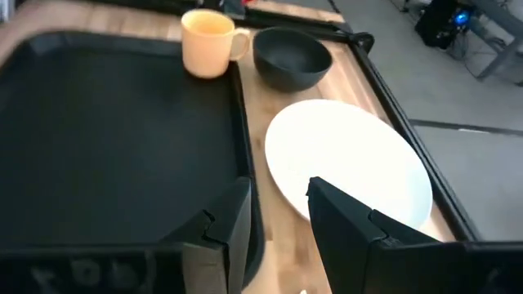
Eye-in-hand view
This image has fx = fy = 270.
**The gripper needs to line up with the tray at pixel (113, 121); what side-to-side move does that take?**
left by 23.2 cm

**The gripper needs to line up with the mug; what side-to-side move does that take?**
left by 10.2 cm

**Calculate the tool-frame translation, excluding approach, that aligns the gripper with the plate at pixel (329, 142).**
right by 10.6 cm / down by 9.7 cm

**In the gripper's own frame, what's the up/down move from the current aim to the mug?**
up by 7.0 cm

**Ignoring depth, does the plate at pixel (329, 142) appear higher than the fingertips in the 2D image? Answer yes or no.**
yes

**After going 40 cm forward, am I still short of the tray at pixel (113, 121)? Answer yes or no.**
no

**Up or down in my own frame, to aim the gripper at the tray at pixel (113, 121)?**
down

